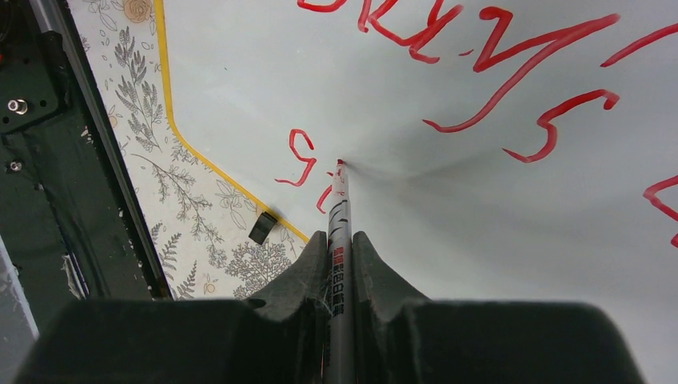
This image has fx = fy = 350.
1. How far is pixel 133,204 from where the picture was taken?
31 cm
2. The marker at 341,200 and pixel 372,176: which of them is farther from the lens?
pixel 372,176
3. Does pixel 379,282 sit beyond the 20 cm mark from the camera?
no
